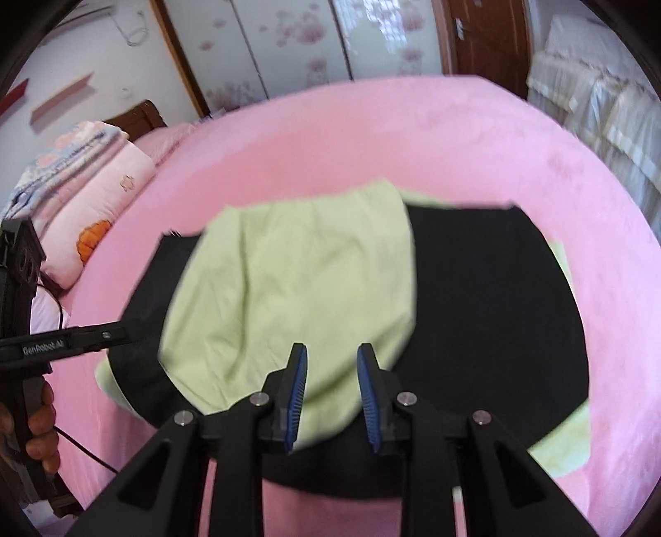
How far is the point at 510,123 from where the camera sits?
1.308 feet

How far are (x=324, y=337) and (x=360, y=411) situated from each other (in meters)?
0.069

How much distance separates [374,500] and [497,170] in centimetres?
42.7

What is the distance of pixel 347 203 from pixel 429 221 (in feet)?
0.332

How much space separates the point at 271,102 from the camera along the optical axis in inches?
40.14

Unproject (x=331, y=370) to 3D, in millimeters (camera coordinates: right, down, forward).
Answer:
(0, 65, 183)

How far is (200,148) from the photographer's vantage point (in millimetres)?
786

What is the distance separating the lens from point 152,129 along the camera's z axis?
1.112 m

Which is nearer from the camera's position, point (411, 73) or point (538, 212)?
point (538, 212)

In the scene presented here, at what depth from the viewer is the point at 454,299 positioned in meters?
0.191

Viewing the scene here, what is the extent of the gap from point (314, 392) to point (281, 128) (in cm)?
71.4

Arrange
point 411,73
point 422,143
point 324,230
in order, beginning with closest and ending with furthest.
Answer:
point 324,230 → point 422,143 → point 411,73

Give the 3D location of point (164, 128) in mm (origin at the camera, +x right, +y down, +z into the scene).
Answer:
(-1009, -946, 1070)

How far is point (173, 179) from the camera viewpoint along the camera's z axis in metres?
0.637

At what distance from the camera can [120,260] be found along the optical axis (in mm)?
421

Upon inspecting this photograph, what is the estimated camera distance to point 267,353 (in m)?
0.211

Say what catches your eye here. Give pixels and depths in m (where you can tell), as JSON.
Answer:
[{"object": "pillow", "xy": [95, 194]}, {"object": "pink bedspread", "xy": [372, 136], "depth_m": 0.444}]

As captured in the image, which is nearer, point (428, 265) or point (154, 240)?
point (428, 265)
